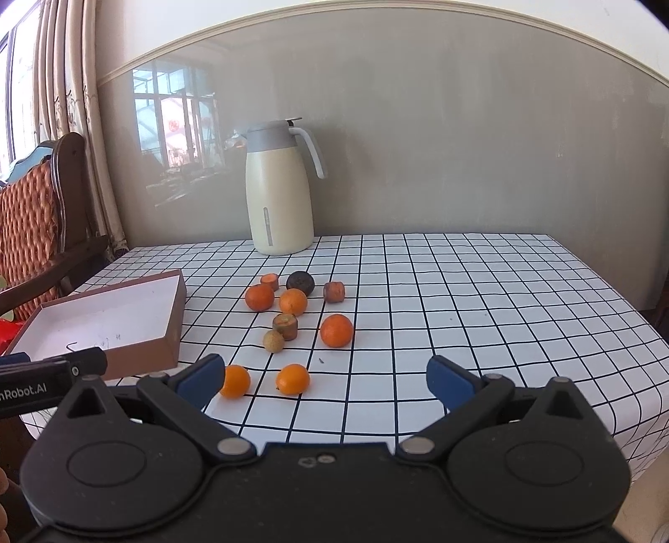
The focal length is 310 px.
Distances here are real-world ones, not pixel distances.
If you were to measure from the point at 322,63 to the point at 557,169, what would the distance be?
24.03 inches

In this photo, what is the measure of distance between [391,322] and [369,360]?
7.9 cm

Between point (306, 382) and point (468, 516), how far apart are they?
0.868ft

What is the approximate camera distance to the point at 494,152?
59.2 centimetres

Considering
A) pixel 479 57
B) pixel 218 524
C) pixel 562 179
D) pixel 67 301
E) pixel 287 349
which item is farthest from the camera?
pixel 562 179

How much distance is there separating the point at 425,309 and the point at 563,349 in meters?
0.199

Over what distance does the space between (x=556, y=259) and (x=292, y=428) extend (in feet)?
1.916

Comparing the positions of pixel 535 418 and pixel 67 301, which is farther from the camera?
pixel 67 301

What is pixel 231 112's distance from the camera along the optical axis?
0.632 m

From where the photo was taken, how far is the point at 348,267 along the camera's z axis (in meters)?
0.554

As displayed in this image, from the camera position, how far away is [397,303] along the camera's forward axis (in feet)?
1.418

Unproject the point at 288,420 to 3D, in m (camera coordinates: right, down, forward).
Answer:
(-0.036, 0.126, 0.266)

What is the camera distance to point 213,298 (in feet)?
1.611

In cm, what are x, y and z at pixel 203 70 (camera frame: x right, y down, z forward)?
(-30.3, -52.0, 58.6)

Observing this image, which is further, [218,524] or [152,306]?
[152,306]

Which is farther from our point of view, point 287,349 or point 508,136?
point 508,136

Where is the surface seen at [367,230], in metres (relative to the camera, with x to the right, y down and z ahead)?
(0.093, -0.124, 0.720)

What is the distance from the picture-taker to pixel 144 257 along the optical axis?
0.705 m

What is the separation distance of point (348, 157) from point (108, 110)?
729 millimetres

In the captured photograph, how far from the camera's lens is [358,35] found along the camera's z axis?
51.8cm

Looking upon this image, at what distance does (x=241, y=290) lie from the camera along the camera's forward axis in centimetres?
51.1

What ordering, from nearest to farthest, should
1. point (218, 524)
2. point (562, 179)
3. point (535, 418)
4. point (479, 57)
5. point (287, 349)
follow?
1. point (218, 524)
2. point (535, 418)
3. point (287, 349)
4. point (479, 57)
5. point (562, 179)

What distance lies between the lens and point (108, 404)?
61 mm
